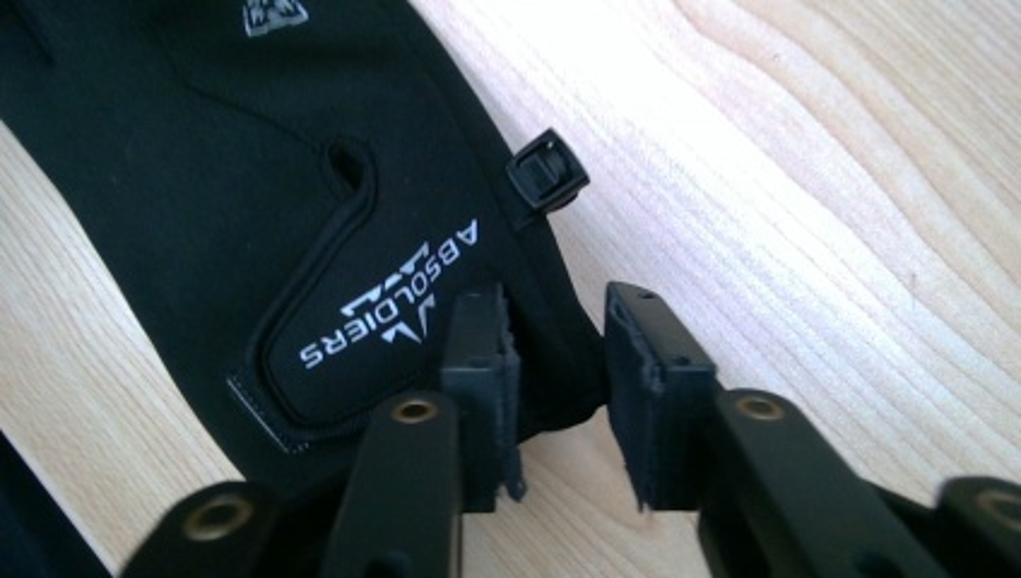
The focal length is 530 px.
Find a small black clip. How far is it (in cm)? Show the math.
Location: (547, 174)
Edge pixels: (523, 194), (572, 155)
Size in pixels = √((572 − 523)² + (194 − 155)²) = 63 px
Real size ≈ 1.3 cm
Distance from the camera = focal length × real size ÷ size in pixels = 530 × 1.3 ÷ 63 = 10.9 cm
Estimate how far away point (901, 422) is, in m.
0.146
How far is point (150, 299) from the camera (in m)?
0.126
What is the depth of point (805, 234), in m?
0.151
